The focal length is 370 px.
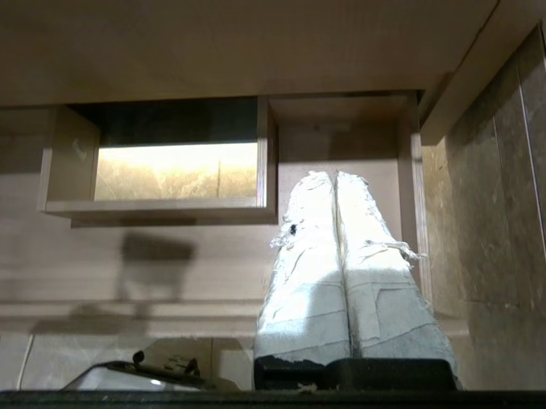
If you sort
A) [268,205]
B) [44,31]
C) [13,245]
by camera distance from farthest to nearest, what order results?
[13,245]
[268,205]
[44,31]

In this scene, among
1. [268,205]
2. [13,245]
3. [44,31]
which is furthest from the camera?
[13,245]

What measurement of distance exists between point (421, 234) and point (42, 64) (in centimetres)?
60.3

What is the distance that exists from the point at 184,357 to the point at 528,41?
0.95 meters

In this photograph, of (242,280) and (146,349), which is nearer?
(242,280)

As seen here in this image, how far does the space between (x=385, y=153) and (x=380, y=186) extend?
7.0 centimetres

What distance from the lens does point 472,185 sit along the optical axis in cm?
62.3

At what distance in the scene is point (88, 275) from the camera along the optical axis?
2.488 ft

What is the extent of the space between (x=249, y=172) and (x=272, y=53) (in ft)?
1.11

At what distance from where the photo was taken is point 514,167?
0.48m

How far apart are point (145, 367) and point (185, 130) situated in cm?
51.0

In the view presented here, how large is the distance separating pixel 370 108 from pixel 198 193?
1.314ft

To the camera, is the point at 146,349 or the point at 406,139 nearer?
the point at 406,139

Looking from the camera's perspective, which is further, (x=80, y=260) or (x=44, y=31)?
(x=80, y=260)

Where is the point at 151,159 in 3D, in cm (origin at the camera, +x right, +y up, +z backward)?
(-26.9, 10.1, -83.6)

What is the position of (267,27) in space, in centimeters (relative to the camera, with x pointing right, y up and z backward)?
(-0.6, 20.5, -42.3)

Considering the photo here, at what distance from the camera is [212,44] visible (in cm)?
45.6

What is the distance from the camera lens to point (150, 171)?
0.83 m

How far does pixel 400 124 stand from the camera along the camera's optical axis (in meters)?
0.68

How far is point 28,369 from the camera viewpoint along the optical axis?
991 mm

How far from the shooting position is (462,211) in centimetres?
67.5

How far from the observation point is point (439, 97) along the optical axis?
574 mm

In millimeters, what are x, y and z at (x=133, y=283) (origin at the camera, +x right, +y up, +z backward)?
(-275, -157, -743)
